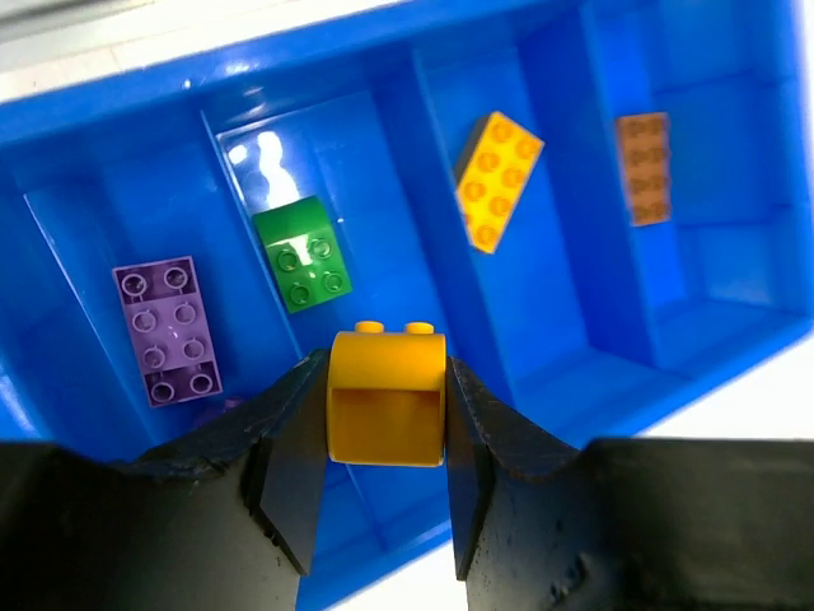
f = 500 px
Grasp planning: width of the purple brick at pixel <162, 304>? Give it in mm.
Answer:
31
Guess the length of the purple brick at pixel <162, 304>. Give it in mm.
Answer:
60
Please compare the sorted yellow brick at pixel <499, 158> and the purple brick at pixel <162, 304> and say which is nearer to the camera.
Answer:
purple brick
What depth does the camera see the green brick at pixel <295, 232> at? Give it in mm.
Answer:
221
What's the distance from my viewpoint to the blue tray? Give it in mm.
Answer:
288
